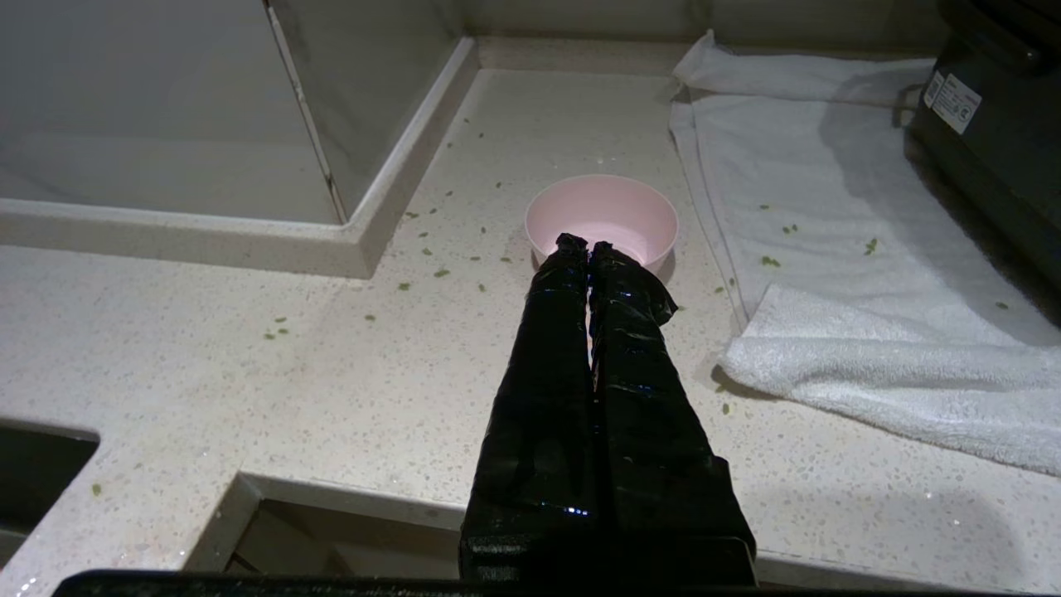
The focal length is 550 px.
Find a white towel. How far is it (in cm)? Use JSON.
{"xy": [897, 338], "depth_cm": 35.2}
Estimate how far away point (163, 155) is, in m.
0.398
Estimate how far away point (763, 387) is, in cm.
34.6
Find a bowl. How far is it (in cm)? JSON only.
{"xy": [594, 206], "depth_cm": 46.3}
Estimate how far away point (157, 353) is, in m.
0.399
